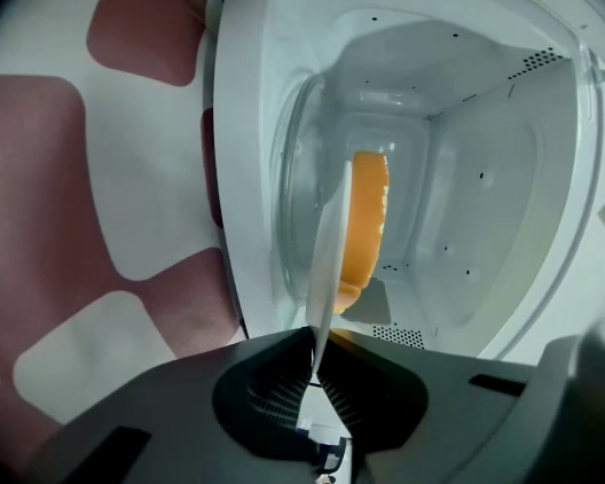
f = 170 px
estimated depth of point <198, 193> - 8.9 cm.
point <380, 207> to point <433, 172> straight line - 25.9 cm.
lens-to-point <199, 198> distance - 9.1 cm.
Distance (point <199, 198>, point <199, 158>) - 2.3 cm.
